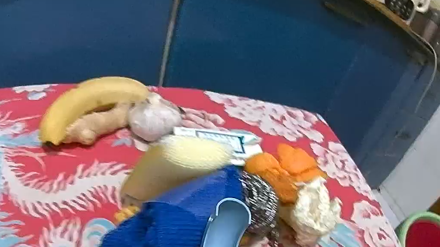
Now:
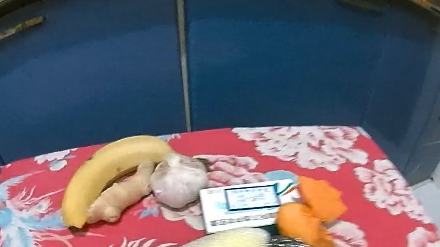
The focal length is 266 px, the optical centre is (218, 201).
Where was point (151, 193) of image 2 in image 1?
[127, 126]
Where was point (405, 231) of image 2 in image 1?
[352, 200]
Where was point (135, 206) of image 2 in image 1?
[109, 136]
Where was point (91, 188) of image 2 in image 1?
[71, 111]
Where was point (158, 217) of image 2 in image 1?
[131, 147]
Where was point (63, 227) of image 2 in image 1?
[37, 145]
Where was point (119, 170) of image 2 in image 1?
[99, 103]
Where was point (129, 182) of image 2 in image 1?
[108, 112]
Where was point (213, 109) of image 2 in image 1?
[187, 77]
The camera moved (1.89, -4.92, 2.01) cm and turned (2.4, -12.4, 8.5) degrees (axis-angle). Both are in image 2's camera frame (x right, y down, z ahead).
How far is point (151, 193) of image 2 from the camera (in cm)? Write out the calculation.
Match in image 1: (127, 126)
Lens distortion: too large to triangulate
Depth: about 26.7 cm
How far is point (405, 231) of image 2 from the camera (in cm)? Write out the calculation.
Match in image 1: (352, 200)
Lens distortion: too large to triangulate
Depth: about 22.6 cm
